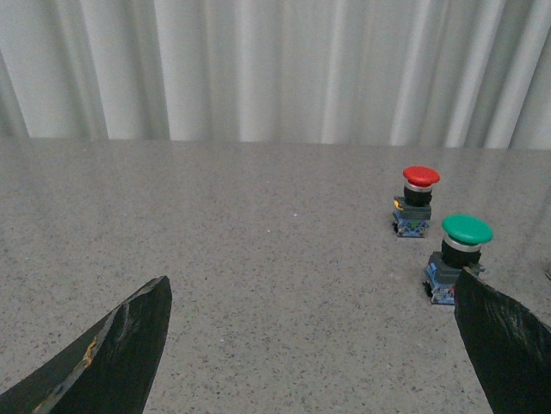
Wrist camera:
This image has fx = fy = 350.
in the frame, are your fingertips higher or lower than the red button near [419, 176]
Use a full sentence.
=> The fingertips are lower in the frame.
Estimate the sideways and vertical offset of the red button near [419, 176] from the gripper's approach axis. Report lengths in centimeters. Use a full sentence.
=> The gripper should go 14.3 cm to the right and 8.1 cm down.
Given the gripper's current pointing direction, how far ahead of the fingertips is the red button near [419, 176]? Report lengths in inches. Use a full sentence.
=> The along-axis distance from the fingertips to the red button near [419, 176] works out to 9.9 in.
